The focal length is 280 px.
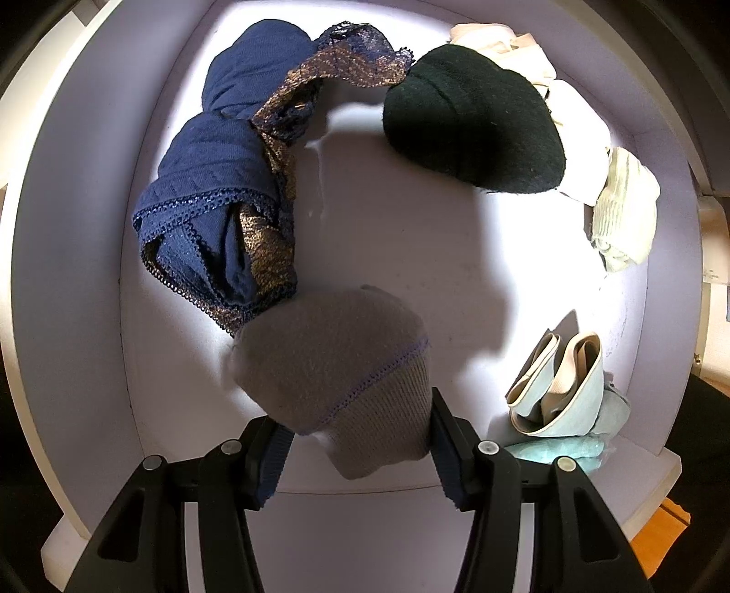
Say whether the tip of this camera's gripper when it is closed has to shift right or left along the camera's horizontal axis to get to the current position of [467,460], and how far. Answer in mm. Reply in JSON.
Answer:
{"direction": "right", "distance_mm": 30}

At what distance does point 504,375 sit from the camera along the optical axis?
0.542ft

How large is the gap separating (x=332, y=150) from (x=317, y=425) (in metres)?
0.127

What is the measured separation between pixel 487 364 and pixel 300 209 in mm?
140

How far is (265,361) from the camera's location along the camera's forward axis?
8.3 centimetres

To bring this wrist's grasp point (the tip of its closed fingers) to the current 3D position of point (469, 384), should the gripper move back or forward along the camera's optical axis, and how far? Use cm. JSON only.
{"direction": "forward", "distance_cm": 3.0}

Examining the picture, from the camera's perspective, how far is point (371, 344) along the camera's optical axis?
85 millimetres

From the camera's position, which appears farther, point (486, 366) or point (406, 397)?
point (486, 366)

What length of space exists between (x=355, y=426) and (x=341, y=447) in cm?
1.0

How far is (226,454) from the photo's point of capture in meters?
0.066

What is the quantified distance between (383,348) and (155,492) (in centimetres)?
7.9

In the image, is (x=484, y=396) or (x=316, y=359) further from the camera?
(x=484, y=396)

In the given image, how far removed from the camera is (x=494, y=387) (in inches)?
6.51

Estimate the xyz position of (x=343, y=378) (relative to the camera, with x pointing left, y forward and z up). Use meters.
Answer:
(0.005, 0.082, -0.018)

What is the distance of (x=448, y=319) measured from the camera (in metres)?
0.151

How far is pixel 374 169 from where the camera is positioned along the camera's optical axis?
131mm

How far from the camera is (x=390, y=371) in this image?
8.4cm

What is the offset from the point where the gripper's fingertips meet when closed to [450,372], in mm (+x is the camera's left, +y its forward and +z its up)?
(-53, 26, 2)

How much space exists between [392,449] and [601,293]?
22.1 centimetres

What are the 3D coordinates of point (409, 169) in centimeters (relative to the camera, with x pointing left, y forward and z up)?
(-2.6, 13.3, 7.9)

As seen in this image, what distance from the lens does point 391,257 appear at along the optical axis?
0.140 meters

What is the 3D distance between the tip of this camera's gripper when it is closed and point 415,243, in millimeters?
79

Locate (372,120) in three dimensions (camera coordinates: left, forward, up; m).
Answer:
(-0.006, 0.125, 0.107)

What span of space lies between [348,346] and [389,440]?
0.118ft

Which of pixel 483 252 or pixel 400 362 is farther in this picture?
pixel 483 252
